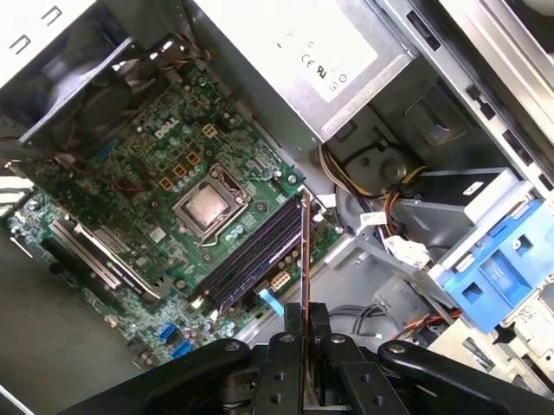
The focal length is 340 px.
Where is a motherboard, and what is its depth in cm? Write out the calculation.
Pixel: (170, 229)
Endpoints: (82, 293), (257, 131)
Size in the image = √((257 - 82)² + (293 - 131)²) = 238 px
Real size ≈ 24.2 cm
Distance from the camera = focal length × real size / size in the image = 340 × 24.2 / 238 = 34.6 cm
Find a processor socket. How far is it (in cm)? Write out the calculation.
Pixel: (218, 199)
Endpoints: (188, 228), (235, 181)
Size in the image = √((235 - 188)² + (228 - 181)²) = 66 px
Real size ≈ 6.7 cm
Distance from the camera = focal length × real size / size in the image = 340 × 6.7 / 66 = 34.5 cm
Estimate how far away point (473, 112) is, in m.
0.207
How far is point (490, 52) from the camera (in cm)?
19.4
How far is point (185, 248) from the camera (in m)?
0.348
